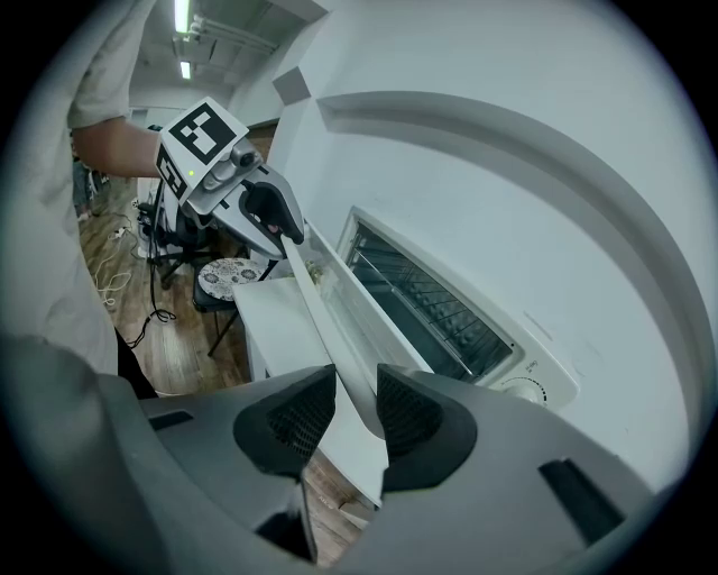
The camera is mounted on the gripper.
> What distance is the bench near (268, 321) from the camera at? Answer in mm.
Looks like 335 millimeters.
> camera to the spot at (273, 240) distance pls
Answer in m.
The spot at (273, 240) sits about 0.187 meters away.
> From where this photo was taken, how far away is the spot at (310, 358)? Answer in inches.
Looks like 12.2 inches.
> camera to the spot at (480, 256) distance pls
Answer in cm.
Estimated at 51.3 centimeters.
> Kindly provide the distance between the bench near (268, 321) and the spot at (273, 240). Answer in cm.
21.8 centimeters
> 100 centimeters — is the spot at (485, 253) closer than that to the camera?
Yes.
